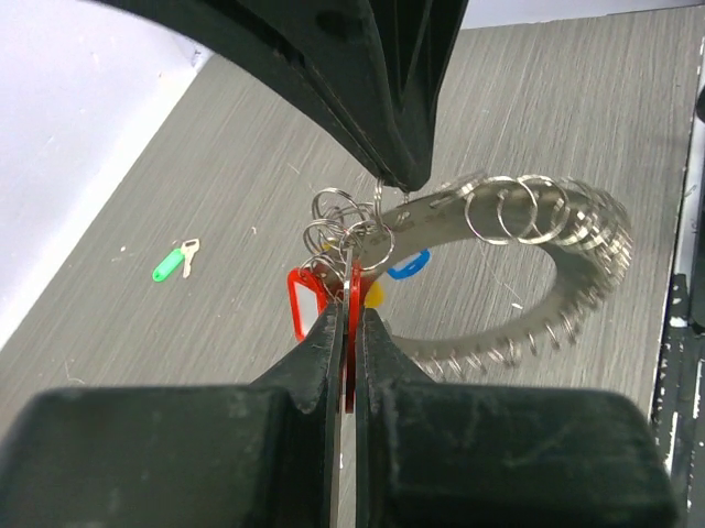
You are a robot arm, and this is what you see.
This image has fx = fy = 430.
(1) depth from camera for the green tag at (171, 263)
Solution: Approximately 0.521 meters.
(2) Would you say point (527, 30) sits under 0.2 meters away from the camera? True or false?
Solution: False.
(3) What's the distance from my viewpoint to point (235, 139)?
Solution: Approximately 0.605 meters.
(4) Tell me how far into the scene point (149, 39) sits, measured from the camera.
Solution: Approximately 0.695 meters.
